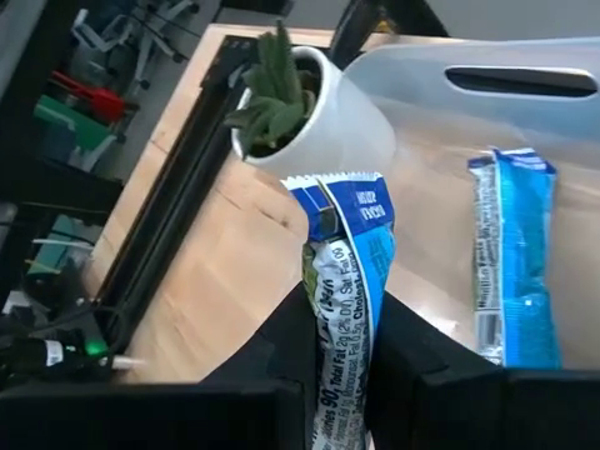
[request] Which of the blue-wrapped granola bar at <344, 270> and the spot at pixel <73, 124> is at the greater distance from the camera?
[reply] Probably the spot at pixel <73, 124>.
[request] How far from the camera would you say the spot at pixel <6, 86> is (metres)?
[reply] Somewhere near 0.603 m.
[request] Determine whether the spot at pixel <216, 266> is positioned farther from the camera than the spot at pixel <484, 299>.
[reply] yes
[request] The spot at pixel <131, 194> vs the spot at pixel <178, 354>, which is nearer the lens?
[reply] The spot at pixel <178, 354>, by the look of it.
[request] What distance is the spot at pixel <318, 41> from the camera at (metres)?
[reply] 0.331 m or so.
[request] Kindly provide the distance between the blue-wrapped granola bar at <344, 270> and the spot at pixel <318, 41>. I need it in metres.
[reply] ~0.295 m
